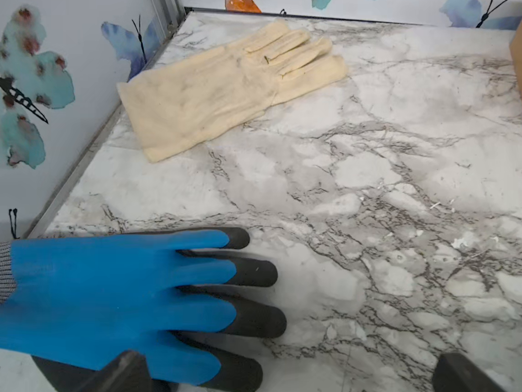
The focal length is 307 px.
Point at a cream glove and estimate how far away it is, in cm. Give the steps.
Pixel: (226, 88)
Edges: (132, 125), (330, 41)
Span in the image = √((330 - 132)² + (125 - 41)²) = 215 px
Real span ≈ 24.2 cm
Distance = focal length · real span / span in the image = 307 · 24.2 / 215 = 34.6 cm
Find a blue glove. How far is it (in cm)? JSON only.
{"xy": [93, 292], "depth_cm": 20.3}
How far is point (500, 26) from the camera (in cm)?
41.7
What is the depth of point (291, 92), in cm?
33.9
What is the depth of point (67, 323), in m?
0.19
